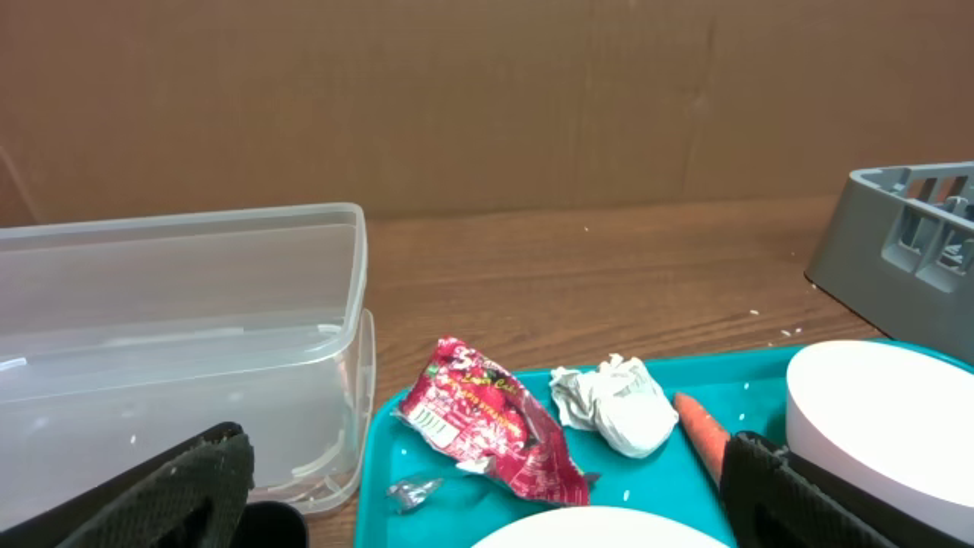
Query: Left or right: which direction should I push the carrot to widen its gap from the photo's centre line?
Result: Right.
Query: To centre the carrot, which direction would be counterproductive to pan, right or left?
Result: Left.
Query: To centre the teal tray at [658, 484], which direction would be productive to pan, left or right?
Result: Right.
